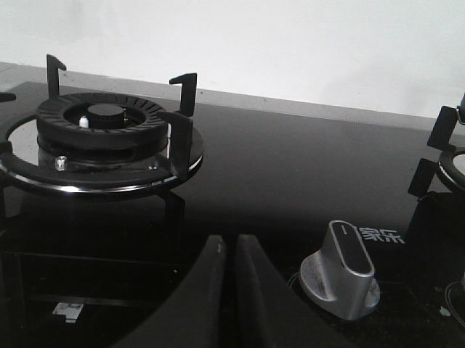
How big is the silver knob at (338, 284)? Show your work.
Real size: about 3.8 cm
Endpoints: (322, 308), (365, 246)
Size in pixels = sqrt((365 - 322)^2 + (308 - 246)^2) = 75 px
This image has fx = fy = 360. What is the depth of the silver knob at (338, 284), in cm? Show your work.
Depth = focal length * real size / size in pixels = 360 * 3.8 / 75 = 18.2 cm
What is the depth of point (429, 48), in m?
0.566
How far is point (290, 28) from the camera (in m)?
0.545
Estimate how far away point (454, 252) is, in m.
0.258
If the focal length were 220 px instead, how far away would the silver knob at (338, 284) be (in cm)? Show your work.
Depth = focal length * real size / size in pixels = 220 * 3.8 / 75 = 11.1 cm
